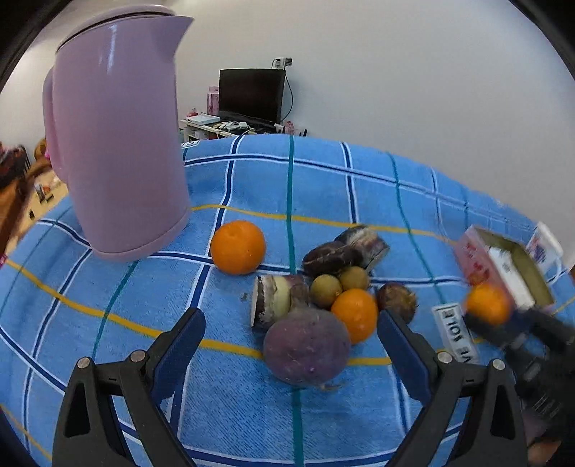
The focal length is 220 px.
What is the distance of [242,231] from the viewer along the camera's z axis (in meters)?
0.176

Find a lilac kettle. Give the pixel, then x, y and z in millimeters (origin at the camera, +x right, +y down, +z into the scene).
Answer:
(118, 144), at (-128, -77, 114)

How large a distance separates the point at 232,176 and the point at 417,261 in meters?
0.246

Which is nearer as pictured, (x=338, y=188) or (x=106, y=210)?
(x=106, y=210)

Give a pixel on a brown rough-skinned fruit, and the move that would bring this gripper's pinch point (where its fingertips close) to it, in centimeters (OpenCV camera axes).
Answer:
[397, 298], offset (8.8, 0.7, 3.0)

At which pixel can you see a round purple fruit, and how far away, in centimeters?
(307,347), 10.1 centimeters

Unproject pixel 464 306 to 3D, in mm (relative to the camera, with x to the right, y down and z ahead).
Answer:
(190, 64, 180)

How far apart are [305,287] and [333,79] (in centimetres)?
155.1

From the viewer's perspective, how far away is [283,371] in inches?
4.05

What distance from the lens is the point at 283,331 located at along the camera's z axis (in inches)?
4.34

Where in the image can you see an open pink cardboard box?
(503, 266)

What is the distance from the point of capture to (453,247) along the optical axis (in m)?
0.259

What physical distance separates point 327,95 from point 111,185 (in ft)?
5.072

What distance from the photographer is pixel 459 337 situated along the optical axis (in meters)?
0.152

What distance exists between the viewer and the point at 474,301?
0.118 m

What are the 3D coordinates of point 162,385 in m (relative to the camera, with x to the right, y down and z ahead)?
(-0.045, 0.049, 0.057)

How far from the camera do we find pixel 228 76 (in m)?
1.481

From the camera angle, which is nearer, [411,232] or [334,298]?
[334,298]

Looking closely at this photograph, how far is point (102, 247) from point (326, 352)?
0.217 m

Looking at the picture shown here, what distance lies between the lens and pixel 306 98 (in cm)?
135.4

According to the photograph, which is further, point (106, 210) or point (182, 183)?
point (182, 183)
